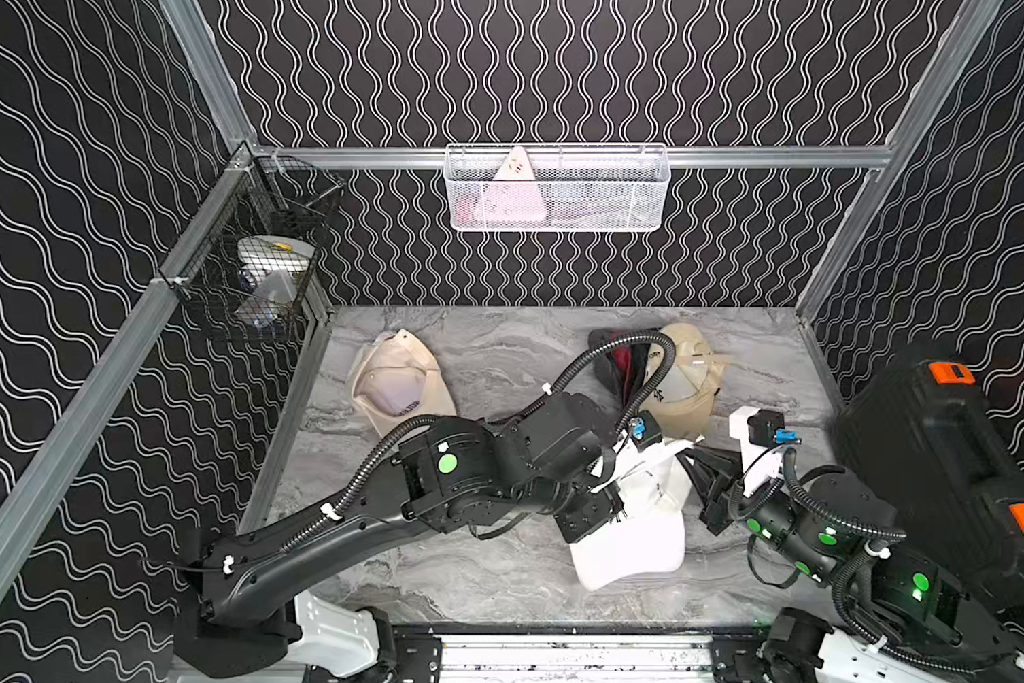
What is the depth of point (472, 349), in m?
1.159
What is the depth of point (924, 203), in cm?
89.0
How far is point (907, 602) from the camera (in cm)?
46.0
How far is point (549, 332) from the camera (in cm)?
119.6
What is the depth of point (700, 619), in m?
0.819
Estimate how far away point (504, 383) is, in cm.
110.7
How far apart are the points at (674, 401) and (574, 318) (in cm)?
33.7
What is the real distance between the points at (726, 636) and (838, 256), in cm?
81.8
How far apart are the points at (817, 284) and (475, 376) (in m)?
0.818
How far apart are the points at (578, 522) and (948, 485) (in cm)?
56.5
